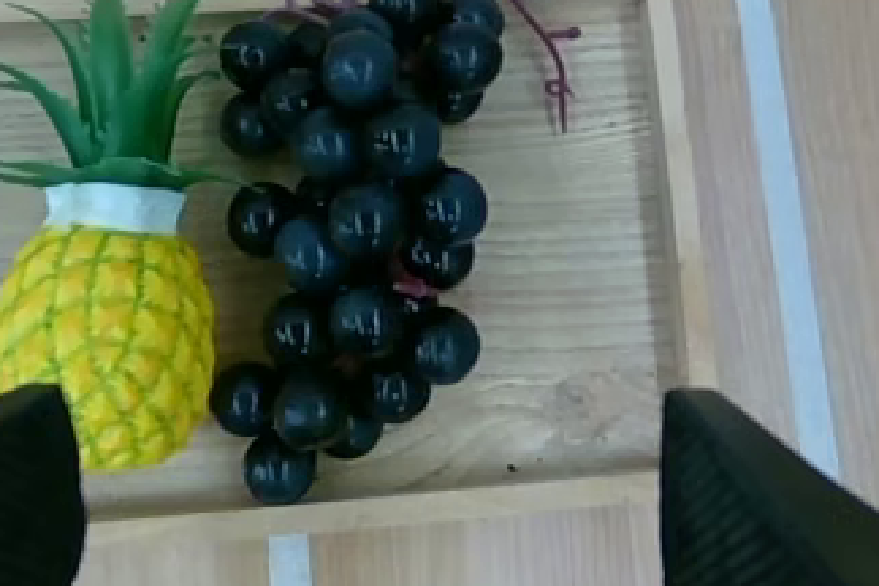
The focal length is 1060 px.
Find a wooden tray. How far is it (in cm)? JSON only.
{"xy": [584, 297], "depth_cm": 32.5}
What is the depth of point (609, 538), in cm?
32.0
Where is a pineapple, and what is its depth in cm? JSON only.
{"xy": [104, 316], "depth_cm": 25.9}
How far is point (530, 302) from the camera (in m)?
0.32
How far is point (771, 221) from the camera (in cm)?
34.2
